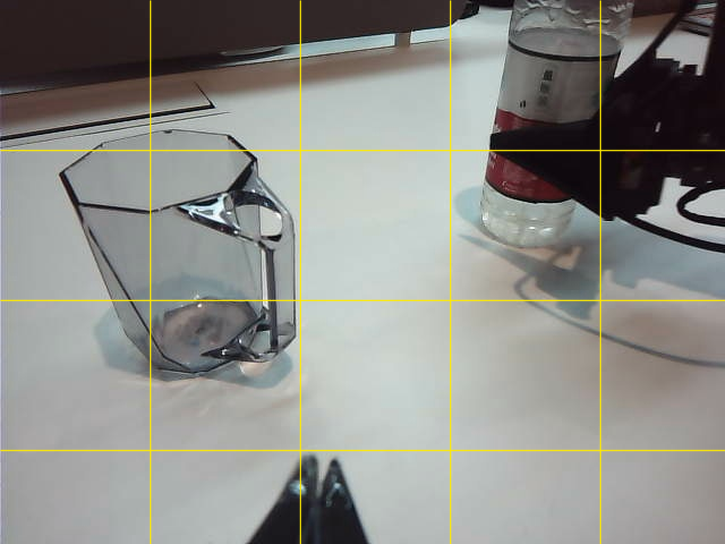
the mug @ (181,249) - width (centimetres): 9
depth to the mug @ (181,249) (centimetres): 22
